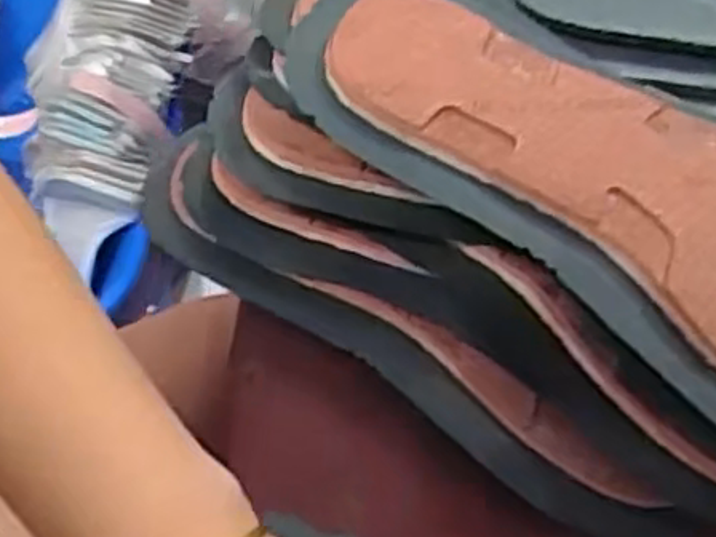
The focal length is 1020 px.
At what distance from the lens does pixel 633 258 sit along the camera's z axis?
33.0 cm

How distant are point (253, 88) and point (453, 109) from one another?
0.086m

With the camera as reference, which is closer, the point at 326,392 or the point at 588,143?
the point at 588,143

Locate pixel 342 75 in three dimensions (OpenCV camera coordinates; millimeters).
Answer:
(-5, -68, 355)

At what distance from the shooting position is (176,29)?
3.509 feet

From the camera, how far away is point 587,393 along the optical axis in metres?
0.372

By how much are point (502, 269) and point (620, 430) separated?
71 millimetres

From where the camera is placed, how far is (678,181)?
1.123 ft

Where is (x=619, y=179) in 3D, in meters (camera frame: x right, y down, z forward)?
(0.088, -0.030, 0.343)

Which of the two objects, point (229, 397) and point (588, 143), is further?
point (229, 397)

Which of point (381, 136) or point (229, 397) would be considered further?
point (229, 397)

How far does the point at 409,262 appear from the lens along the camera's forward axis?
1.288 ft

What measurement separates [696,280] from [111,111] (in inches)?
29.05

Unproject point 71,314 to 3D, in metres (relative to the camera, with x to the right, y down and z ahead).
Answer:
(-0.080, 0.013, 0.286)

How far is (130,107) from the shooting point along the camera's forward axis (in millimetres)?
964

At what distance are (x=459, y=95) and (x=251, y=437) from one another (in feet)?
0.489

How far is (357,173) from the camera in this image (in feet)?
1.239

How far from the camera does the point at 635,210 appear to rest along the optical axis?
0.338 meters

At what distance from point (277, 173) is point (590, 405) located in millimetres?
143

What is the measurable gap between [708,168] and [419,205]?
102mm

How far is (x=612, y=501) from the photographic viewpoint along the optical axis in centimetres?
36.6
